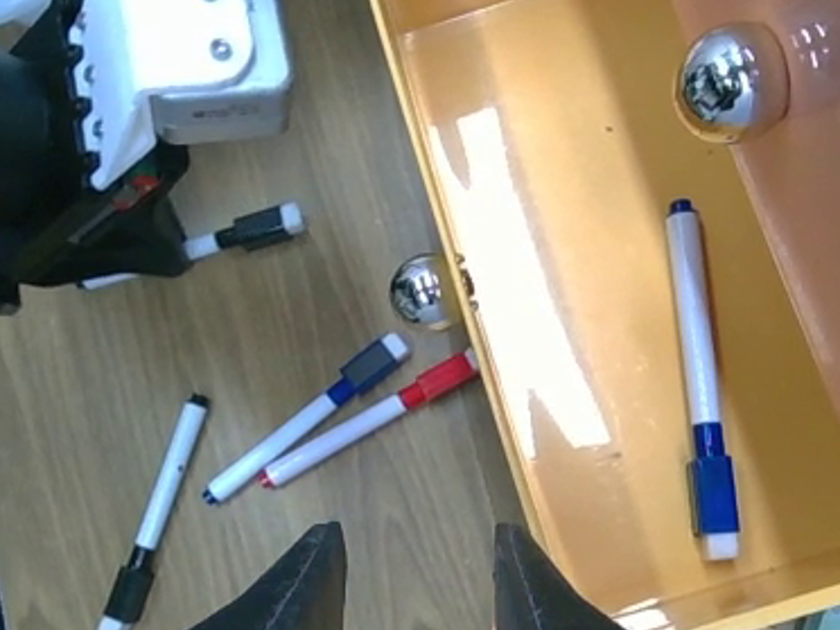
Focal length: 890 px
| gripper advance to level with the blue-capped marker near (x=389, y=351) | 192 millimeters |
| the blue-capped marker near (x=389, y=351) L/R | left |
